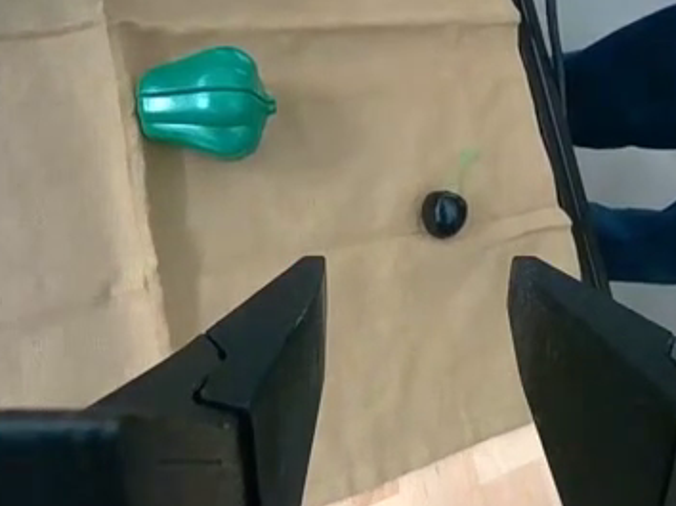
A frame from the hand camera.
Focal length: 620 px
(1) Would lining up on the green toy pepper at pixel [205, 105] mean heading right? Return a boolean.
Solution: false
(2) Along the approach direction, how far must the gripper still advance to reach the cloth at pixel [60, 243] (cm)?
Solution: roughly 13.3cm
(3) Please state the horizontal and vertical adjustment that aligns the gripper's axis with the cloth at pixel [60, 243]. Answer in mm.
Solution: left by 140mm and down by 55mm
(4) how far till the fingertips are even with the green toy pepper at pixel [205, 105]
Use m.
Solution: roughly 0.160m
